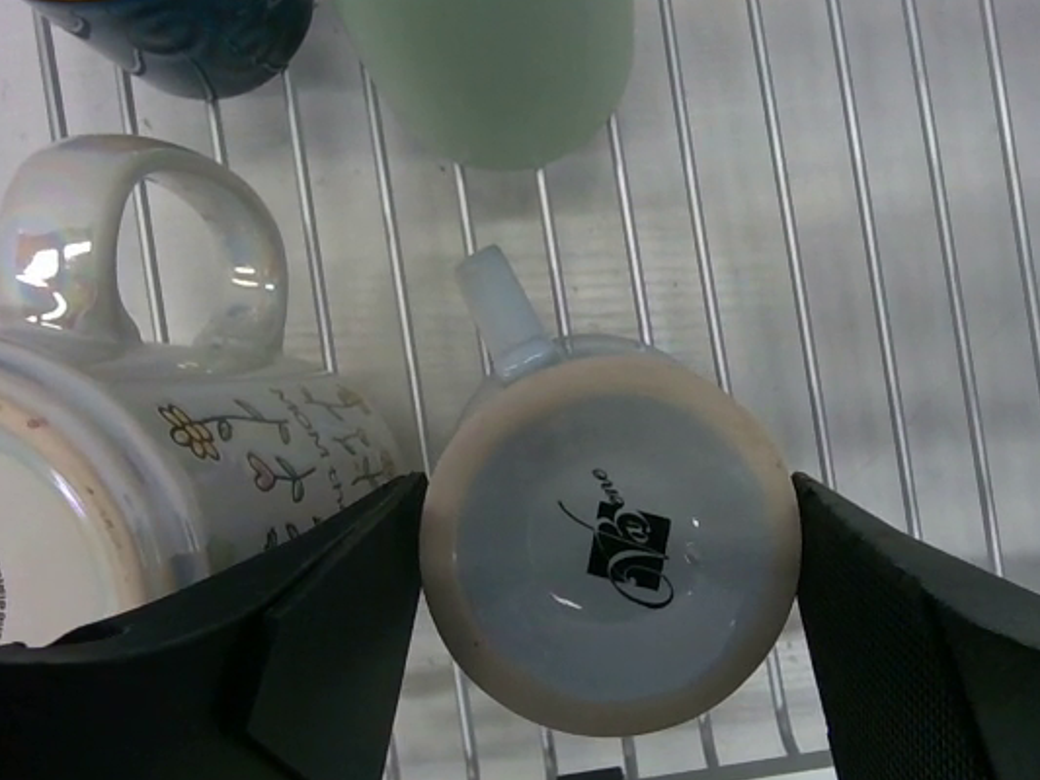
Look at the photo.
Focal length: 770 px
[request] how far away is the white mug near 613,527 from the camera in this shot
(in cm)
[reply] 13.1 cm
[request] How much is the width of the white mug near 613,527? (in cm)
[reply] 6.4 cm
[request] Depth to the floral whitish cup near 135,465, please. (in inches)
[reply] 4.4 in
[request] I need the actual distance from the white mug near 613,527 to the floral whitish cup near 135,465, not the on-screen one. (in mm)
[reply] 74 mm
